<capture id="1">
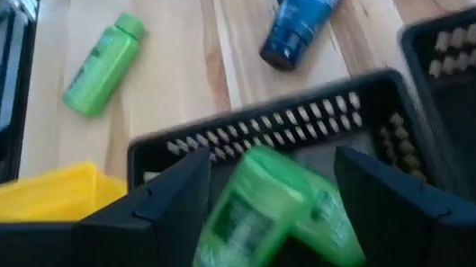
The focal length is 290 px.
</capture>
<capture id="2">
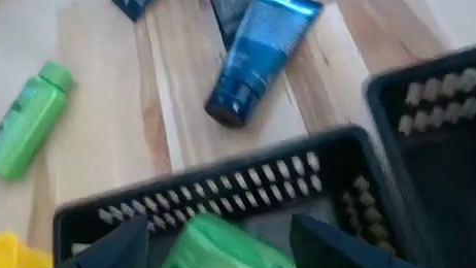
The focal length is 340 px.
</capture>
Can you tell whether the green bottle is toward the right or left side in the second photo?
Left.
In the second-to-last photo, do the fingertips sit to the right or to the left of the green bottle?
Right.
